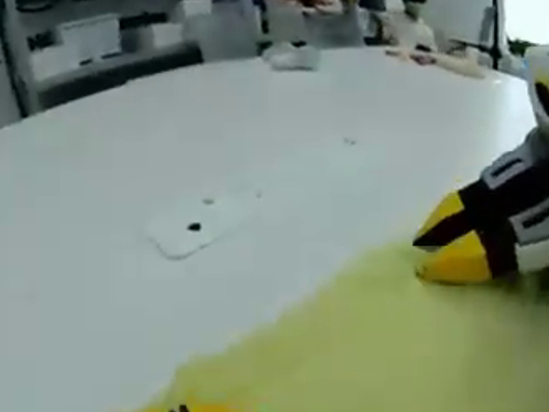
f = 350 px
Q: Camera-to-yellow garment at pixel (423, 396) range?
A: Roughly 13.4 centimetres
Q: the spot at (172, 201) vs the white worktop at pixel (24, 263), which is further away
A: The spot at (172, 201)
Q: From the spot at (240, 384), how far is the white worktop at pixel (24, 263)?
A: Roughly 18.7 centimetres
